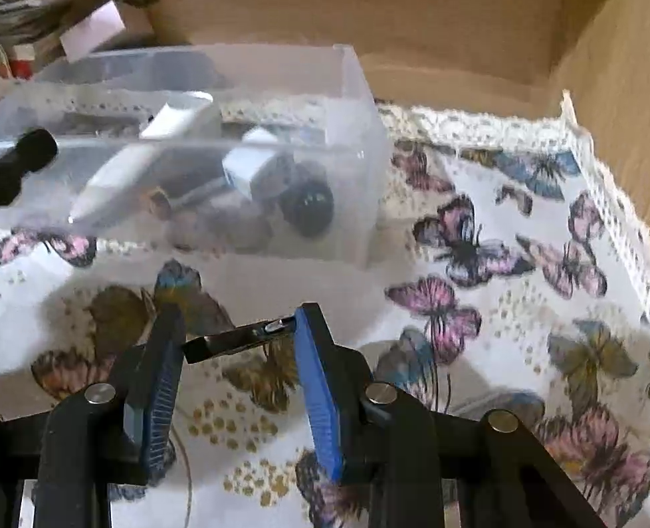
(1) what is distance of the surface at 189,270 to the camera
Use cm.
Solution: 21.5 centimeters
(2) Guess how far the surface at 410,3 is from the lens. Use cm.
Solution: 33.4 centimeters
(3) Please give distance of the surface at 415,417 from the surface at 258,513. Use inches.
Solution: 3.8 inches
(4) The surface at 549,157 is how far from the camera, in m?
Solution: 0.322 meters
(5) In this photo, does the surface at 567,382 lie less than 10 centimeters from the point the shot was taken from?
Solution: no
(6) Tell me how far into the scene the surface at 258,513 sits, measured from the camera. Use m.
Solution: 0.136 meters
